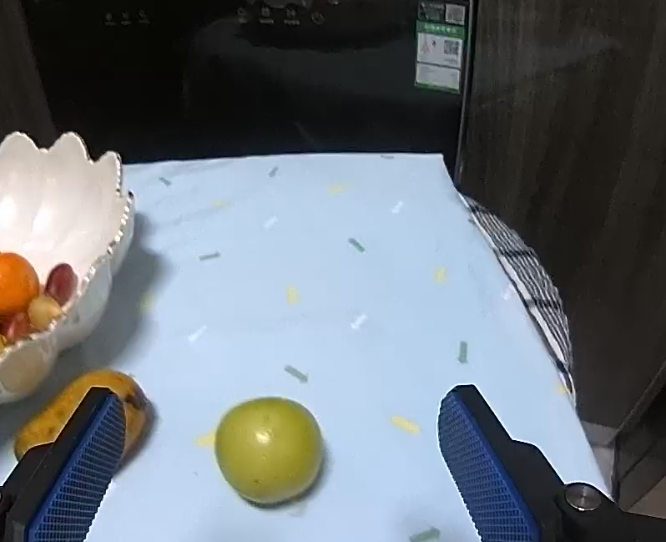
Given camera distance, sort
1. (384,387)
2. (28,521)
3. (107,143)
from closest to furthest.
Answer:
1. (28,521)
2. (384,387)
3. (107,143)

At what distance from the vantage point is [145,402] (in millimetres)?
243

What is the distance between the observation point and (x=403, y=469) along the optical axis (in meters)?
0.232

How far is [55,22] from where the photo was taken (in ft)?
1.798

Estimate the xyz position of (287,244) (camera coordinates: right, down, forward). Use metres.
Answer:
(-0.032, -0.019, 0.360)

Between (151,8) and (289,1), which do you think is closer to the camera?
(289,1)

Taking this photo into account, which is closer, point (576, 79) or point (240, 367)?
point (240, 367)

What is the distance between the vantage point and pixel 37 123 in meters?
0.676

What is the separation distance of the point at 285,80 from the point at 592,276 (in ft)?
1.292

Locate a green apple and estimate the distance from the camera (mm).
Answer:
(269,449), 201 mm

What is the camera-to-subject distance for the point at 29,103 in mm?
652

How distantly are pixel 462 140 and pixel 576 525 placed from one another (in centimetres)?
45.0

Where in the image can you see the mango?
(47, 422)

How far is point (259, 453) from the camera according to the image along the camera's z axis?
201 millimetres

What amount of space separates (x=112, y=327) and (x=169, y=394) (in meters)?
0.069

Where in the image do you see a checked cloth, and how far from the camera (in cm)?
(524,281), 32.6 cm

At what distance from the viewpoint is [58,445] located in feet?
0.278

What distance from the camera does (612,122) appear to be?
406 mm

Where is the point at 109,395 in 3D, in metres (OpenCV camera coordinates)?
(-0.050, 0.028, 0.105)

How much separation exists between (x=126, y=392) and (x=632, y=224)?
47.7cm
